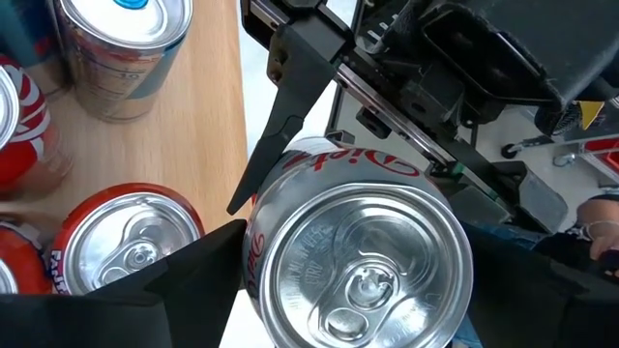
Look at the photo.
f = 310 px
Q: Along the approach axis only, how far from the fingertips to the silver can located at (123, 34)? In millimetres, please. A rough figure will do. Just the number.
A: 42
Q: What's the lateral misalignment of the blue Red Bull can located at (29, 43) relative to the jaws? In millimetres, please. A rough figure will do. Just the number. Count right as positive.
A: -142
Q: Would the gripper have to move left or right to meet the silver can located at (123, 34)?
A: left
Q: Where is the blue Red Bull can located at (29, 43) vertically relative to where my hand is pointing, in the wrist camera image? In millimetres, please. A rough figure will do. Just the number. Use signs: + is up.
A: 65
Q: In the gripper's frame of reference, is the silver can located at (123, 34) up or down from the jaws' axis, and how much? In millimetres, please. A rough figure will do. Just the number. Count up as positive.
A: 67
Q: Along the line the hand is pointing, how far ahead of the fingertips does the blue Red Bull can located at (29, 43) lie? In millimetres, please. A rough figure will do. Just the number.
A: 60
